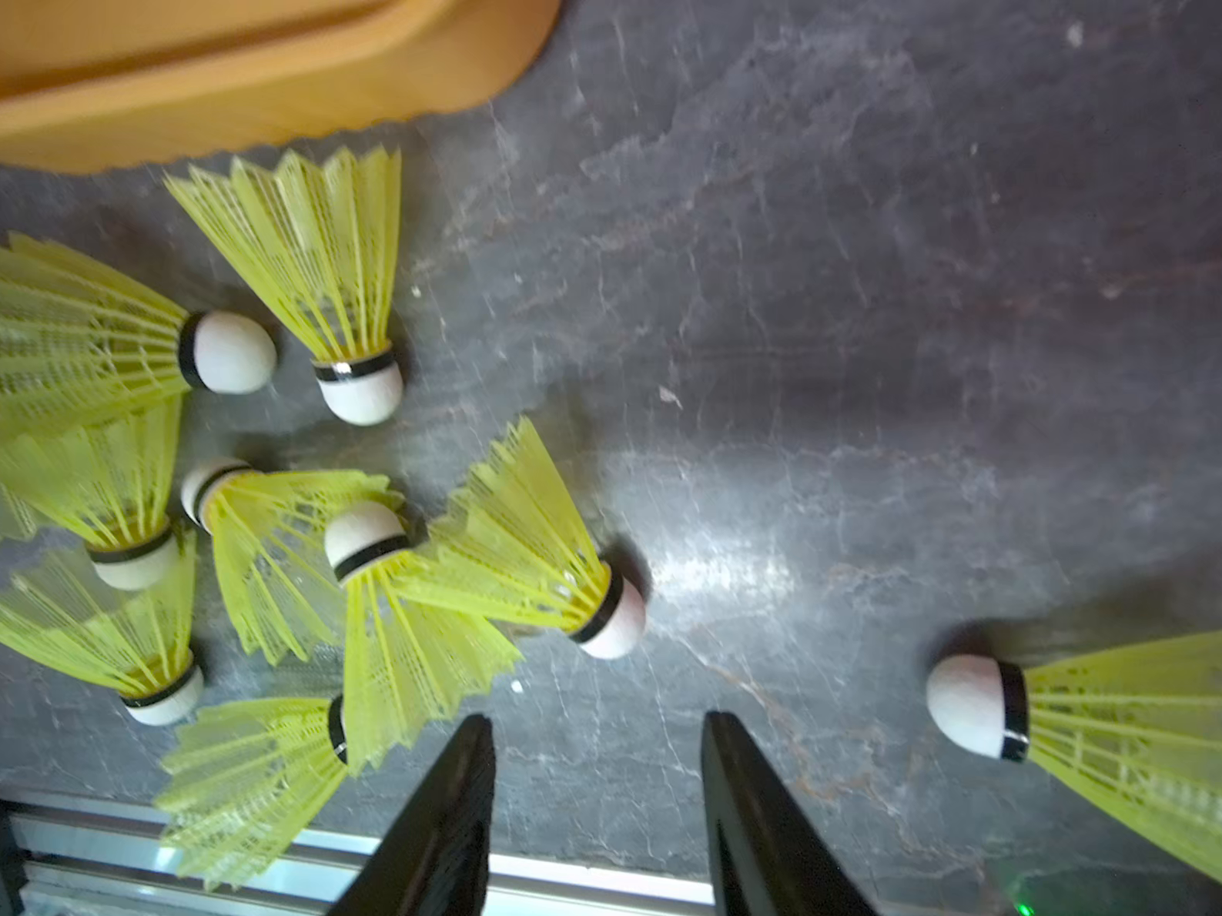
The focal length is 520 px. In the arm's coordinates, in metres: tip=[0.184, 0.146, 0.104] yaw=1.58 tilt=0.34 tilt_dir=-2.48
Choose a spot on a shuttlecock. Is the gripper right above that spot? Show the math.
Shuttlecock: at (1187, 733)
Where the gripper would land: (655, 548)
Error right in the image ≈ 0.137 m
Error up in the image ≈ -0.021 m
Image right, in the arm's axes = (cos(yaw), sin(yaw)) = (cos(1.58), sin(1.58)) = (-0.009, 1.000)
Image up, in the arm's axes = (-sin(yaw), cos(yaw)) = (-1.000, -0.009)
Move = error right × image right + error up × image up = 0.137 × (-0.009, 1.000) + (-0.021) × (-1.000, -0.009) = (0.020, 0.137) m
Target = tip + move = (0.184, 0.146) + (0.020, 0.137) = (0.204, 0.283) m
Distance to move = √(0.020² + 0.137²) = 0.138 m
Lined up (within 0.02 m)? 0.138 ≥ 0.02, so no
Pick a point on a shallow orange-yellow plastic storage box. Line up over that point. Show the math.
Shallow orange-yellow plastic storage box: at (192, 94)
Where the gripper would land: (655, 548)
Error right in the image ≈ -0.102 m
Error up in the image ≈ 0.120 m
Image right, in the arm's axes = (cos(yaw), sin(yaw)) = (cos(1.58), sin(1.58)) = (-0.009, 1.000)
Image up, in the arm's axes = (-sin(yaw), cos(yaw)) = (-1.000, -0.009)
Move = error right × image right + error up × image up = -0.102 × (-0.009, 1.000) + 0.120 × (-1.000, -0.009) = (-0.119, -0.103) m
Target = tip + move = (0.184, 0.146) + (-0.119, -0.103) = (0.065, 0.043) m
Distance to move = √((-0.119)² + (-0.103)²) = 0.157 m
Lined up before moving (within 0.02 m)? 0.157 ≥ 0.02, so no
